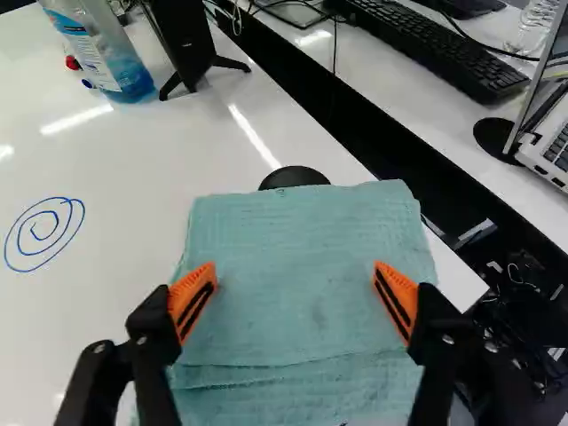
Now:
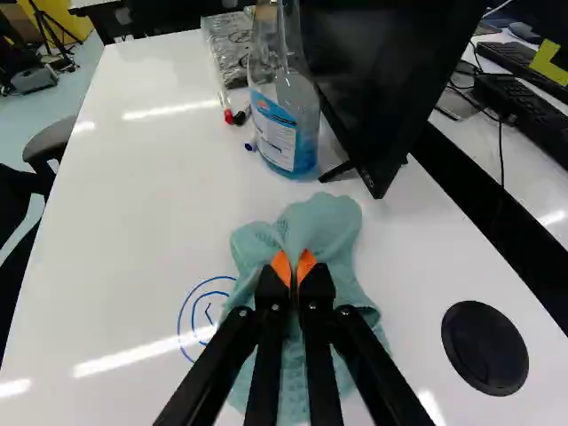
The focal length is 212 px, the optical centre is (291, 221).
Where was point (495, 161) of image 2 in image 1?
[332, 55]
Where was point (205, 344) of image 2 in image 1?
[27, 254]
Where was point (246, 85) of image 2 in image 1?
[94, 32]
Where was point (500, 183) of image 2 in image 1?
[332, 70]
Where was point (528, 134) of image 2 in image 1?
[367, 28]
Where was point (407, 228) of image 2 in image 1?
[240, 122]
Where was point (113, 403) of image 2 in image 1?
out of view
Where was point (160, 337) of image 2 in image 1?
out of view
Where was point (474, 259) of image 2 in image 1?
[298, 134]
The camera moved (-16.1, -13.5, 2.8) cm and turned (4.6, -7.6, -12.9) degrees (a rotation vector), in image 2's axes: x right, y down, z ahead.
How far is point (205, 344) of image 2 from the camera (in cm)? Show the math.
In image 1: (27, 254)
Lens distortion: too large to triangulate
Depth by eye ≈ 22.1 cm
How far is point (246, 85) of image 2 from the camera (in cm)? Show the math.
In image 1: (94, 32)
Lens distortion: too large to triangulate
Depth by eye ≈ 49.3 cm
